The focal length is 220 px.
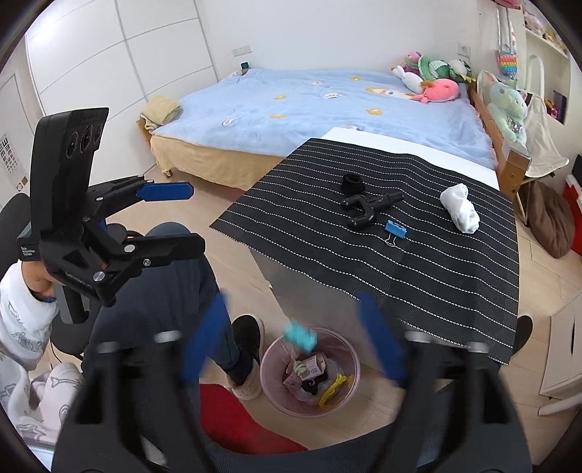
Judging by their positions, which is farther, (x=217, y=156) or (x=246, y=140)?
(x=217, y=156)

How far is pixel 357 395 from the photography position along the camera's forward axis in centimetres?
49.7

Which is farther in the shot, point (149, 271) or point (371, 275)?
point (149, 271)

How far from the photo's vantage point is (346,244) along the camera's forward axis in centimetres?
25.6

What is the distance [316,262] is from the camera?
0.812 feet

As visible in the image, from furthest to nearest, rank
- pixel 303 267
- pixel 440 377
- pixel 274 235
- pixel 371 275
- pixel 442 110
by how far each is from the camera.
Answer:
pixel 442 110 > pixel 274 235 > pixel 303 267 > pixel 371 275 > pixel 440 377

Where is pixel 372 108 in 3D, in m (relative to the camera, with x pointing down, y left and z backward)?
(-0.514, -0.328, -0.754)

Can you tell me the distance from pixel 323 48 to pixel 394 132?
133.2 centimetres

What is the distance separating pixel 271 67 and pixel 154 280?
2.04 m

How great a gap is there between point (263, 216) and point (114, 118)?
198.9cm

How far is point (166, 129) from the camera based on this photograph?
109.8 cm

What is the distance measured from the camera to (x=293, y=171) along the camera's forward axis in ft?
1.25

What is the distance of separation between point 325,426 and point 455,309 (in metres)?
0.54

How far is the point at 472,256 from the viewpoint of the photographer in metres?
0.20

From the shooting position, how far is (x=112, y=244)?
10.1cm

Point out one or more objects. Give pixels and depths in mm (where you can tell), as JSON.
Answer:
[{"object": "pink waste bin", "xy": [311, 371], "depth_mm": 519}, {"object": "teal crumpled scrap", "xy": [299, 334]}, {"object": "shoe", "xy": [246, 350], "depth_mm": 552}, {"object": "red cloth", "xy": [240, 422], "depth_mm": 264}, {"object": "white wad", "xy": [460, 212], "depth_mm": 215}]

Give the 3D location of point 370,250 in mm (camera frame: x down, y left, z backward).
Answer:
(16, -90, -243)

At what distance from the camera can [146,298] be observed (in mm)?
241
